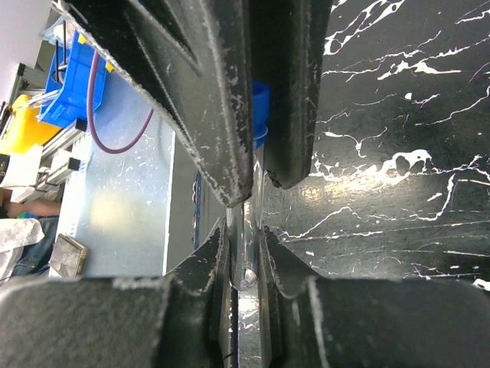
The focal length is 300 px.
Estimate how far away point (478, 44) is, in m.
0.23
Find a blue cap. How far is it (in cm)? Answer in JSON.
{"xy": [261, 91], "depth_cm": 8.3}
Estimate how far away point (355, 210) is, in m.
0.26
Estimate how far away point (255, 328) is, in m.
0.30
